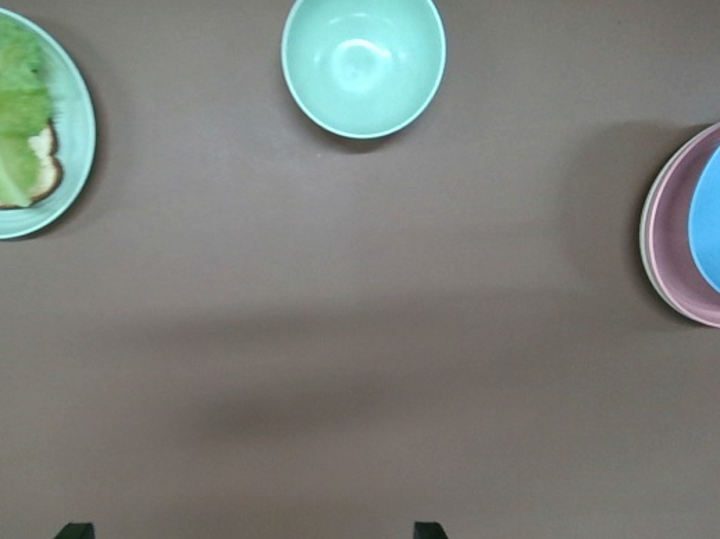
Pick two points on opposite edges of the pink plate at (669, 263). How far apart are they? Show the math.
Physical span ≈ 15.8 cm
Opposite edges: (685, 145), (685, 314)
Span in pixels = 314 - 145 = 169 px
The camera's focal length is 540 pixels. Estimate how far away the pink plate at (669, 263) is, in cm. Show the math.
Depth = focal length · physical span / span in pixels = 540 · 15.8 / 169 = 50.5 cm
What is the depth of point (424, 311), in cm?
53.7
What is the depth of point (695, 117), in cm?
50.0
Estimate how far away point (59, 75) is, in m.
0.485
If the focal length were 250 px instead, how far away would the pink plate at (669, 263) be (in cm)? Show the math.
Depth = focal length · physical span / span in pixels = 250 · 15.8 / 169 = 23.4 cm
